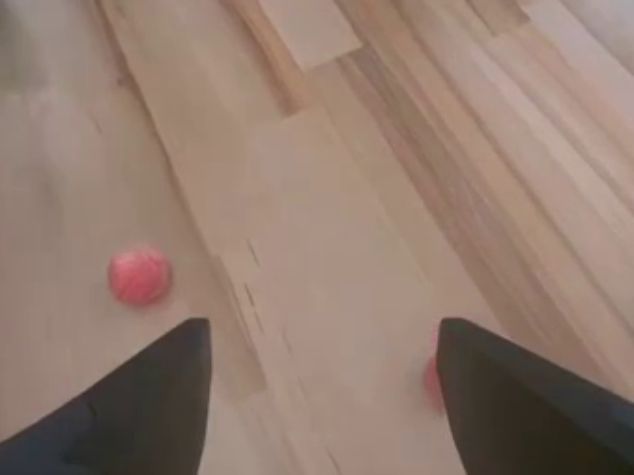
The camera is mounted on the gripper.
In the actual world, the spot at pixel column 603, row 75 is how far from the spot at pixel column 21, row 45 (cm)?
Taking depth into account, the spot at pixel column 603, row 75 and the spot at pixel column 21, row 45 are 36.0cm apart.
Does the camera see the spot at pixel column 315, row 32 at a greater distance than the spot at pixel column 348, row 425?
Yep
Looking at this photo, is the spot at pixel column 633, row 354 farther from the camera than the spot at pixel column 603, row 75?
Nope
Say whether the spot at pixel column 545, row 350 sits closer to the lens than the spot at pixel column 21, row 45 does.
Yep
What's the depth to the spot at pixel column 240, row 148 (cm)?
Seen from the camera, the spot at pixel column 240, row 148 lies at a depth of 34.1cm.
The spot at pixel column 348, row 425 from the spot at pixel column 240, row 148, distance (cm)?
A straight line from the spot at pixel column 348, row 425 to the spot at pixel column 240, row 148 would be 16.1cm long.
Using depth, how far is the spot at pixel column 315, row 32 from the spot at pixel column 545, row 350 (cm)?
The actual distance between the spot at pixel column 315, row 32 and the spot at pixel column 545, row 350 is close to 22.7cm.
